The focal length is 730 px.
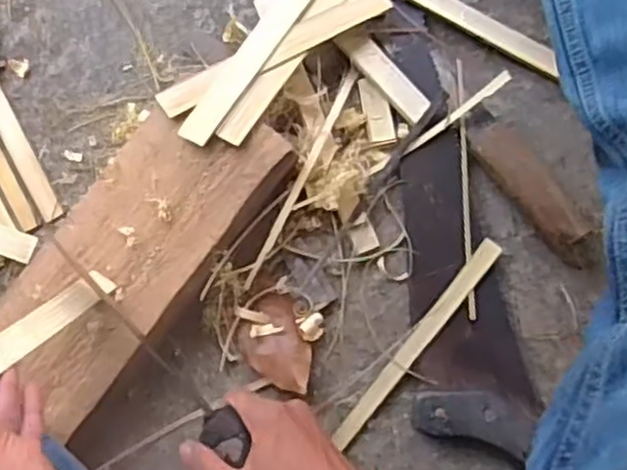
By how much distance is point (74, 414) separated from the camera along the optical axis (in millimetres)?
565

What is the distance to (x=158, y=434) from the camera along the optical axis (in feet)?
2.032

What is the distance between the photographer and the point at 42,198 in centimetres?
63.5

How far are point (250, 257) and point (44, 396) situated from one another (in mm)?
196

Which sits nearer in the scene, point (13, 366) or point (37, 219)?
point (13, 366)

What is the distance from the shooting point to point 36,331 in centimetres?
50.9

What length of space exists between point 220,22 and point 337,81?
0.404ft

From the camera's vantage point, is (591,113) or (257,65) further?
(257,65)

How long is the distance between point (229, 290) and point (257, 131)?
0.444 feet

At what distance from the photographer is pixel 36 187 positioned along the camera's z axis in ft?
2.082

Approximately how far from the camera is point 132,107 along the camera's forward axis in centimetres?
64.2

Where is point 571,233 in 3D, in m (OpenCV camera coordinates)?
(0.208, -0.003, 0.622)

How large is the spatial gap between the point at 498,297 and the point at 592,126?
6.91 inches

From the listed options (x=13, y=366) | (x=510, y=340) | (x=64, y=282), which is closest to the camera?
(x=13, y=366)

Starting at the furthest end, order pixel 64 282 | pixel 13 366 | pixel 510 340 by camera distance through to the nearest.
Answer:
pixel 510 340, pixel 64 282, pixel 13 366

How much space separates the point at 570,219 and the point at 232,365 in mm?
305

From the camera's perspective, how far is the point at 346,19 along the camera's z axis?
63.7cm

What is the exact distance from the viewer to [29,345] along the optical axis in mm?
502

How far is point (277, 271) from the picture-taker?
631mm

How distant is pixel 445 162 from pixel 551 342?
0.569ft

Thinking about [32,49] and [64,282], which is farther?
[32,49]

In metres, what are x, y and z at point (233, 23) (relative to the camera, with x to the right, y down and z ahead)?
(-0.074, -0.194, 0.648)

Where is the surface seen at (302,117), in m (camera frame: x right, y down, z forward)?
(-0.011, -0.105, 0.640)
